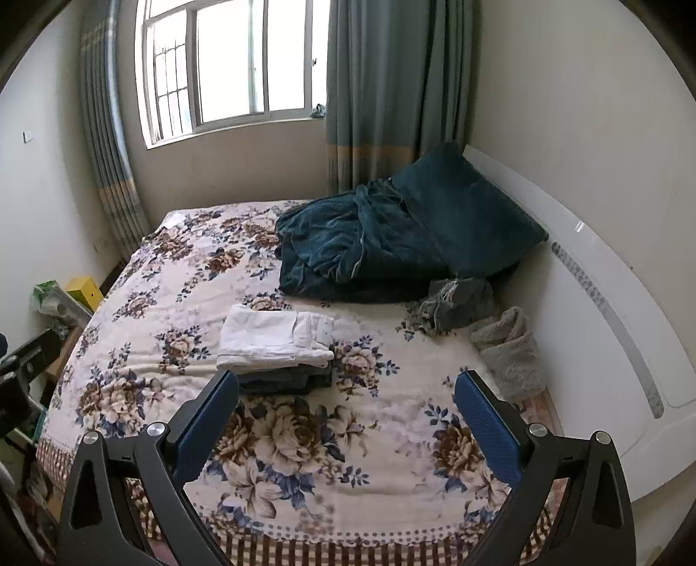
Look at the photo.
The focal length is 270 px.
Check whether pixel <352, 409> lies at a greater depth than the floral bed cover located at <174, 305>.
No.
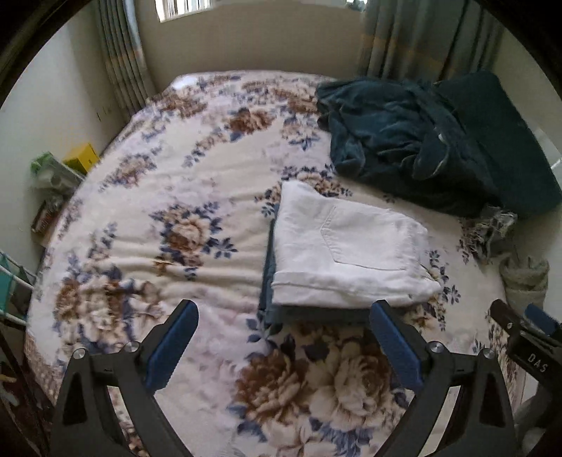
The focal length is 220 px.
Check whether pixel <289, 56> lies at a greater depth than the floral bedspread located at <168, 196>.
Yes.
